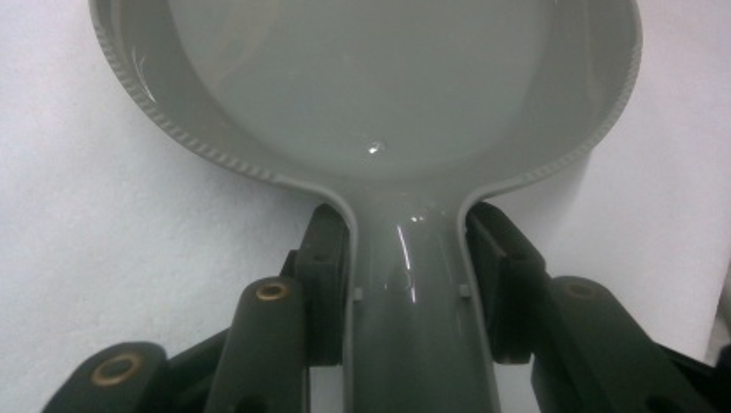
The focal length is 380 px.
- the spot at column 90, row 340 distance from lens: 4.7 inches
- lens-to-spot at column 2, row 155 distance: 5.4 inches
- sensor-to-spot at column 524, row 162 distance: 4.4 inches
